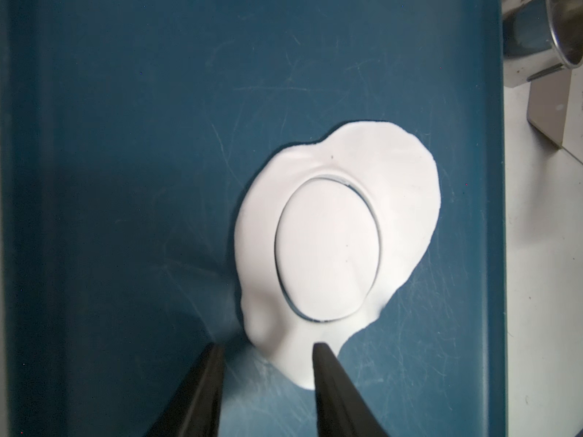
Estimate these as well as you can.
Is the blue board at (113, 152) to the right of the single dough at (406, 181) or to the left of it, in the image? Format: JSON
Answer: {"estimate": "left"}
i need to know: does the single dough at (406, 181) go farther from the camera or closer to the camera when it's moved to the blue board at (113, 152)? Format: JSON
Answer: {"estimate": "closer"}
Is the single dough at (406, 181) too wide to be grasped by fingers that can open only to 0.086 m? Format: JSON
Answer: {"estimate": true}
